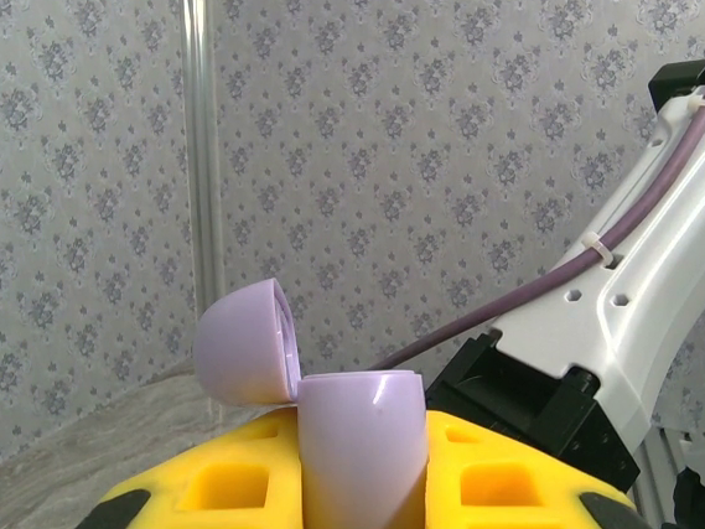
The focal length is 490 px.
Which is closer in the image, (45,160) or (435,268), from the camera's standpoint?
(45,160)

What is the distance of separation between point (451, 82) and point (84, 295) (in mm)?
631

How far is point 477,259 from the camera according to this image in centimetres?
76.1

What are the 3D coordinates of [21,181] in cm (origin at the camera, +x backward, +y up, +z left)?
(-60.2, 10.5, 41.8)

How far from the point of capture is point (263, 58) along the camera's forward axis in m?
0.828

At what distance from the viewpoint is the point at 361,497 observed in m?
0.068

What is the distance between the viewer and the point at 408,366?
0.839 m

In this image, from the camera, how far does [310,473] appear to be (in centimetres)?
7.0

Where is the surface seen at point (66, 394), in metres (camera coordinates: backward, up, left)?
(-0.697, -0.189, 0.416)

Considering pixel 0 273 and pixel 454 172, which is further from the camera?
pixel 454 172

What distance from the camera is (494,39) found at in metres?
0.690

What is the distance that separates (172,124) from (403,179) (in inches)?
16.17

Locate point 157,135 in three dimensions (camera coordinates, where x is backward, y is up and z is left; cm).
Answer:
(-80.4, 21.6, 32.6)

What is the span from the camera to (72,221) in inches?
26.57

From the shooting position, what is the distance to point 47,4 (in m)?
0.608

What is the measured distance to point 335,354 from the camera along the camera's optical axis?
0.897 metres

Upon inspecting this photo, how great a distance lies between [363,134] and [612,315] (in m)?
0.661

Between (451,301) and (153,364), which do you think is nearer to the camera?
(451,301)

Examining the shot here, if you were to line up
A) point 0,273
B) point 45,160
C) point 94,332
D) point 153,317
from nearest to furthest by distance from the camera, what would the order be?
point 0,273 < point 45,160 < point 94,332 < point 153,317

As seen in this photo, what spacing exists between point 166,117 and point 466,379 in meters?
0.781

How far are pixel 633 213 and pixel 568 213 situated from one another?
21.05 inches

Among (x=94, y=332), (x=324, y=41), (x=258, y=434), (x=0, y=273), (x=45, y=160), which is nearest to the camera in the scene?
(x=258, y=434)

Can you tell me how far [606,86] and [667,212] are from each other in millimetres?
538
